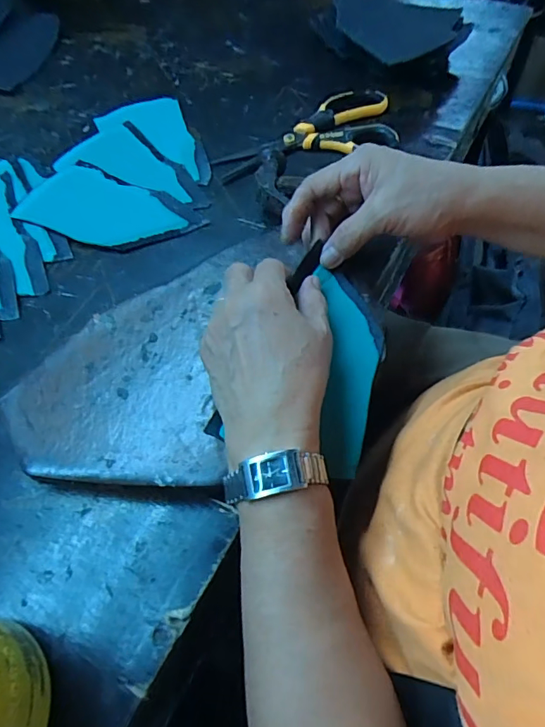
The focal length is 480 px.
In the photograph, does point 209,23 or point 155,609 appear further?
point 209,23

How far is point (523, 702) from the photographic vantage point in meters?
0.136

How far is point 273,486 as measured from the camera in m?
0.245

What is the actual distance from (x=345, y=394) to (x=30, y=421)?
0.212 meters

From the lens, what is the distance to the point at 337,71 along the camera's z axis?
0.569m

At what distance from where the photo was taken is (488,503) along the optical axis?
0.617 feet

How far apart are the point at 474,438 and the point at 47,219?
0.412 meters

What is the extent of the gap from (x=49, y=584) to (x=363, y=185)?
326 millimetres

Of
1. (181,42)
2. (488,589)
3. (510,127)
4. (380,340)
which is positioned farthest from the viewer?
(510,127)

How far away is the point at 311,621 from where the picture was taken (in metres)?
0.226

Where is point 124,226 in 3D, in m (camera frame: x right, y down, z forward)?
(-0.135, -0.125, 0.446)

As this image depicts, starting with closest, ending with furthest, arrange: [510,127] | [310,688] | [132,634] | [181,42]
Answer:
[310,688], [132,634], [181,42], [510,127]

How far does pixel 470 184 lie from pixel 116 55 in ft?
1.762

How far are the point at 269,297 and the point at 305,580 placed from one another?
0.158 metres

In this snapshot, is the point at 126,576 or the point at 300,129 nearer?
the point at 126,576

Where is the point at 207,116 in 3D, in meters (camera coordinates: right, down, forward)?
(-0.072, -0.272, 0.542)

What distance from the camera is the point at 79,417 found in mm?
322

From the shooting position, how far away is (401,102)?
523mm

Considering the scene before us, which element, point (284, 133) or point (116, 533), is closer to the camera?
point (116, 533)

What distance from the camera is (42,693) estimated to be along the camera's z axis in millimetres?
237

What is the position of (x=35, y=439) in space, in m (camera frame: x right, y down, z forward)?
(-0.155, 0.050, 0.316)

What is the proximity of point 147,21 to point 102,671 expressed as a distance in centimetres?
76.8

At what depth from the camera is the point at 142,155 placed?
503 mm
